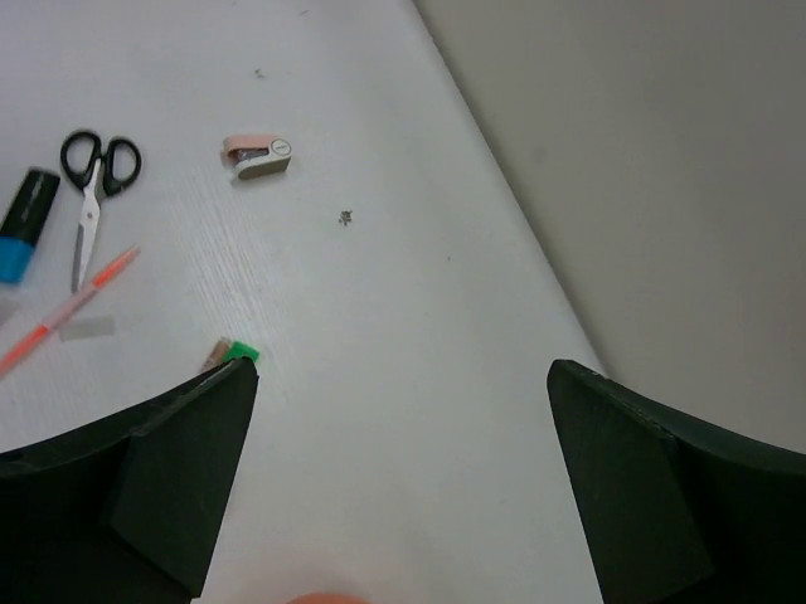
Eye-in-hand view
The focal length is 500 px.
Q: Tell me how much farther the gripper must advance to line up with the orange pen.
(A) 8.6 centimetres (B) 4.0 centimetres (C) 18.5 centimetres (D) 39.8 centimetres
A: (C)
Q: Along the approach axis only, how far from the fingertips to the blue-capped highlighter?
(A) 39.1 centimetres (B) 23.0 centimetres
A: (B)
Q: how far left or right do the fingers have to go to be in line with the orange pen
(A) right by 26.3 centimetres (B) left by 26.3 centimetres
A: (B)
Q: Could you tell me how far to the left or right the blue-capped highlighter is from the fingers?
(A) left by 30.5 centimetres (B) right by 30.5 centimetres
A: (A)
